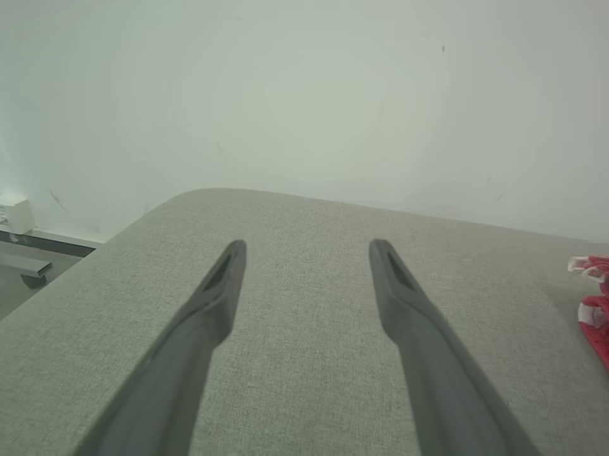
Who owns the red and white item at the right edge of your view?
The photo can't show that.
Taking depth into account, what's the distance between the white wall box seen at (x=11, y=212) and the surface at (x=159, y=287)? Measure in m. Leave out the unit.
0.851
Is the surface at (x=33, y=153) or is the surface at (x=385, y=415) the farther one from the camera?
surface at (x=33, y=153)
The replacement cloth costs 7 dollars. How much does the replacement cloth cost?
7 dollars
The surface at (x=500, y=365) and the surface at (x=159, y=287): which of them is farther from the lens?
surface at (x=159, y=287)
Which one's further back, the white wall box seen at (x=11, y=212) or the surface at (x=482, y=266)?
white wall box seen at (x=11, y=212)
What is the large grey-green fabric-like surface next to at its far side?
It is next to a plain, pale wall.
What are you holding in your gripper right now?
Nothing, it's empty.
